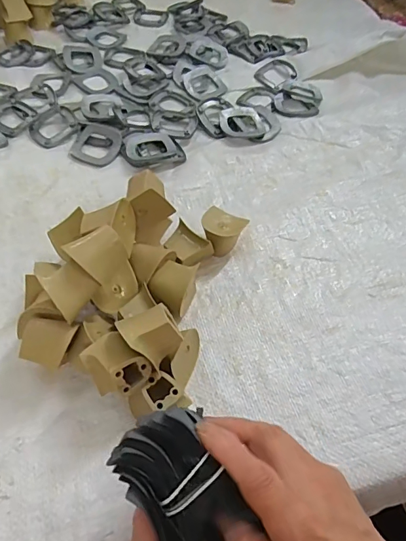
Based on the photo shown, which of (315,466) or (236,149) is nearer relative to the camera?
(315,466)

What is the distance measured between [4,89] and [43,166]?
178mm

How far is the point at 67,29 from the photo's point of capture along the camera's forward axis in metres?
0.73

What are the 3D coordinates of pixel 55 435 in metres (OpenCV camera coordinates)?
(-0.118, 0.132, 0.345)

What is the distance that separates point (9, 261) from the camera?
0.45 meters

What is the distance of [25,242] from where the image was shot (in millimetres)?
463

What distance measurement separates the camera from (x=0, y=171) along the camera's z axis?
52.0 centimetres

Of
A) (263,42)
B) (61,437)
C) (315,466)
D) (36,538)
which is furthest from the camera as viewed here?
(263,42)

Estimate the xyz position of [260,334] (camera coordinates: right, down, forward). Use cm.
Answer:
(5.5, 6.0, 40.6)

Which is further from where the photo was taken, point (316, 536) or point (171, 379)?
point (171, 379)

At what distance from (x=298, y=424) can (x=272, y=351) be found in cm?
6.8

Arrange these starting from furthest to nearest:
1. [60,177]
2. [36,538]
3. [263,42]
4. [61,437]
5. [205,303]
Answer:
[263,42] > [60,177] > [205,303] > [61,437] > [36,538]

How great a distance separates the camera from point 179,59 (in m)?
0.68

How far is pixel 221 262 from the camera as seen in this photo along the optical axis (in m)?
0.46

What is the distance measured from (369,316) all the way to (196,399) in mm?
189

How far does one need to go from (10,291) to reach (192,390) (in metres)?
0.21

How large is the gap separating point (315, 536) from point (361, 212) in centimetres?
37.7

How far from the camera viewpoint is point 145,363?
0.33 meters

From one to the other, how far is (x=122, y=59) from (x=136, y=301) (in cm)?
48.8

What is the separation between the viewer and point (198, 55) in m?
0.70

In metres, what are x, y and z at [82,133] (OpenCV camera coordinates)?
(-0.159, -0.181, 0.568)

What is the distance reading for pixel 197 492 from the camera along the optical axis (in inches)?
9.21
